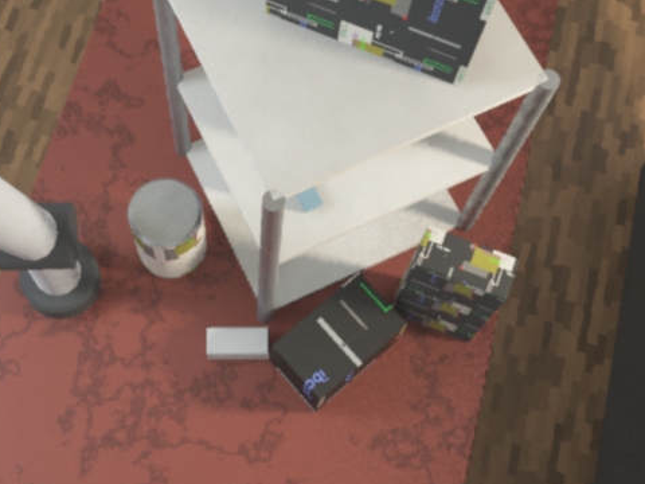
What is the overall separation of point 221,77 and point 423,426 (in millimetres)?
451

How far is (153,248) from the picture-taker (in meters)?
0.998

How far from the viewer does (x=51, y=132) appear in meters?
1.888

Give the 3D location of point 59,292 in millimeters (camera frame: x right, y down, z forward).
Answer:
(-269, 52, 1035)

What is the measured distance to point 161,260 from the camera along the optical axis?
1031 mm

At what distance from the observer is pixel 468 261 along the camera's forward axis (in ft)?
3.102

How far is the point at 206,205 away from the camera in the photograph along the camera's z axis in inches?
44.25

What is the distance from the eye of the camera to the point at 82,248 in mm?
1061

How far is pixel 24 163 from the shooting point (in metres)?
1.864

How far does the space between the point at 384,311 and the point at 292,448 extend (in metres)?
0.170

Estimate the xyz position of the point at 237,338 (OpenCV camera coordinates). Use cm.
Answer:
(-8.8, 9.9, 105.2)

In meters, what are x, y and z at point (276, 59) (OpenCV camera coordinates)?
(-0.037, -0.145, 0.810)

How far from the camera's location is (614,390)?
69.47 inches

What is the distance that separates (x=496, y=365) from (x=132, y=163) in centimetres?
89.8

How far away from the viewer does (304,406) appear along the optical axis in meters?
1.060
